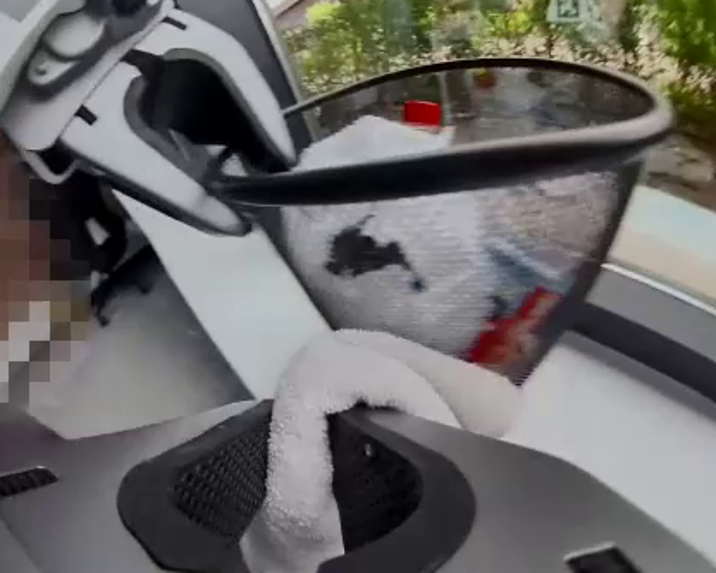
Measured point to point, pixel x=133, y=188 and the white cloth at x=302, y=434 are 4.8 in apart.
Measured in 3D, the distance from pixel x=86, y=88 to pixel x=138, y=67 is 1.1 in.
From where the picture was taken, pixel x=296, y=448 is about 3.3 in away.
The distance of pixel x=370, y=460 from pixel x=296, y=448 is about 1.1 in.
The image puts the white cloth at x=302, y=434 at a depth of 3.5 in.
